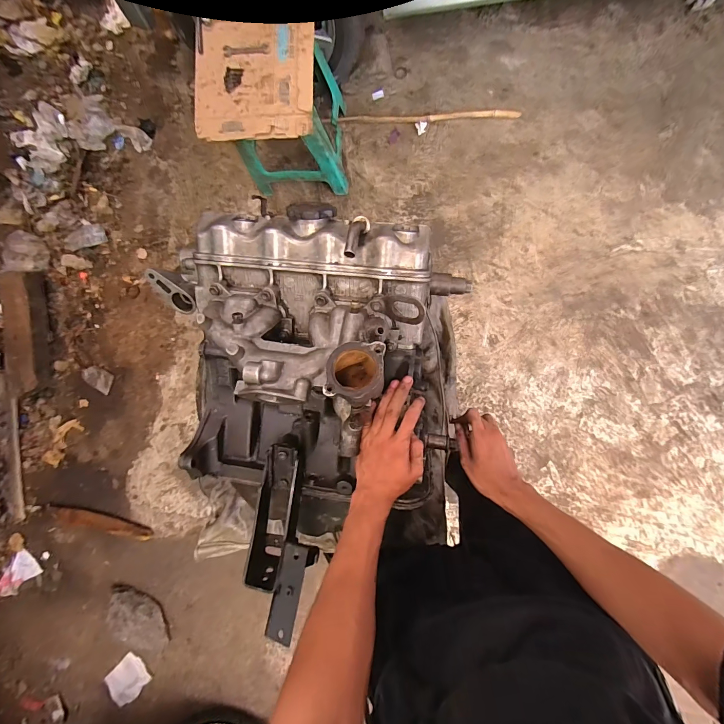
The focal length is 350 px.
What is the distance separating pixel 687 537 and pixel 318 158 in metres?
1.65

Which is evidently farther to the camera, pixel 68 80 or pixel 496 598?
pixel 68 80

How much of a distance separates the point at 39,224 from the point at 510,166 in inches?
66.31

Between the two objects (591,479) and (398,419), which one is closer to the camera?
(398,419)

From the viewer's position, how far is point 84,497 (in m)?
1.31

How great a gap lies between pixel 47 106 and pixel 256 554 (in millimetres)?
1757

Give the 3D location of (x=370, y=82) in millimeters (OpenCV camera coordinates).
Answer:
(28, -929, 1162)

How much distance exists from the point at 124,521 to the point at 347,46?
5.922 feet

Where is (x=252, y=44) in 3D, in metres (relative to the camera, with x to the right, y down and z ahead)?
(-0.257, -0.746, 0.820)

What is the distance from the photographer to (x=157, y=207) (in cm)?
129.8

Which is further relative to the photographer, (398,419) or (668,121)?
(668,121)

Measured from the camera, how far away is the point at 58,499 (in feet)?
4.28

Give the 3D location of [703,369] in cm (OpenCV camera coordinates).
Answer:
(109.3, 2.5, 111.9)

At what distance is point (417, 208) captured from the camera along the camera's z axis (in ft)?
4.04

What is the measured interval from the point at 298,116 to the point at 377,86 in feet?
2.01

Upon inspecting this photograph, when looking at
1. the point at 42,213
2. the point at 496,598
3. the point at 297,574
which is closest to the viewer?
the point at 496,598

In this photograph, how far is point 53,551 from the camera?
4.441ft

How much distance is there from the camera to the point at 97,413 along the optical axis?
1.33m

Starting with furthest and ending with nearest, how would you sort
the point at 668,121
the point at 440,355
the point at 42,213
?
1. the point at 42,213
2. the point at 668,121
3. the point at 440,355

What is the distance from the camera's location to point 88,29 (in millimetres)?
1277

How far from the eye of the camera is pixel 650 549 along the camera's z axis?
43.41 inches

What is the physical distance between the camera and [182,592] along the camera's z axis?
131.3cm

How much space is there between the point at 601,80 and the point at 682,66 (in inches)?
8.72
